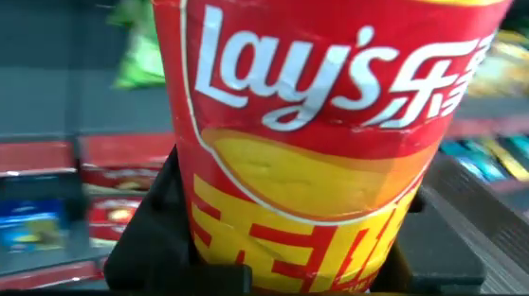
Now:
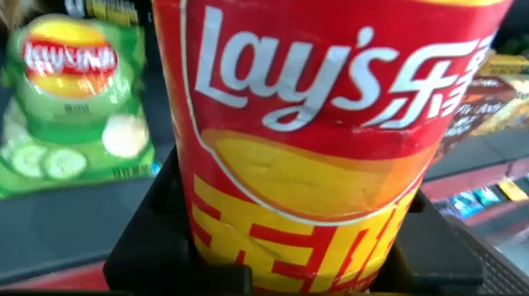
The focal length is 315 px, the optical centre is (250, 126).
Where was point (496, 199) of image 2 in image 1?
[499, 173]
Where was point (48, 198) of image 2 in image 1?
[159, 91]
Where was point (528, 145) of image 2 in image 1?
[518, 107]
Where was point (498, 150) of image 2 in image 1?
[489, 108]
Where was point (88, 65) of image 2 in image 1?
hidden
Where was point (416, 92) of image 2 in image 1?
on the gripper
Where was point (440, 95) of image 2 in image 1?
on the gripper
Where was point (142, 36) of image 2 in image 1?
out of view
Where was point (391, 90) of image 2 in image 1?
on the gripper
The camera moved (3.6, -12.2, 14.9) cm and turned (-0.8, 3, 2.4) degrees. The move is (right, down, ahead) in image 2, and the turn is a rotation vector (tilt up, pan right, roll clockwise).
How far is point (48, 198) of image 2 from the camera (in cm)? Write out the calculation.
In image 1: (159, 91)
Lens distortion: small
With the camera's turn undone = (159, 91) rotated by (0.8, -3, -2.4) degrees = (139, 90)
Parallax in y = 90 - 198 = -108 px
Pixels from centre = 90 - 126 = -36 px
Depth = (focal length · move down - pixels from centre · move ahead) / parallax = (315 · (-12.2) - (-36) · 14.9) / (-108) = (-3843 - (-536.4)) / (-108) = -3306.6 / (-108) = 30.6 cm
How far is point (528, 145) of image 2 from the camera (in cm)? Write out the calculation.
In image 1: (518, 107)
Lens distortion: small
With the camera's turn undone = (518, 107) rotated by (0.8, -3, -2.4) degrees = (490, 93)
Parallax in y = 93 - 145 = -52 px
Pixels from centre = 93 - 126 = -33 px
Depth = (focal length · move down - pixels from centre · move ahead) / parallax = (315 · (-12.2) - (-33) · 14.9) / (-52) = (-3843 - (-491.7)) / (-52) = -3351.3 / (-52) = 64.4 cm
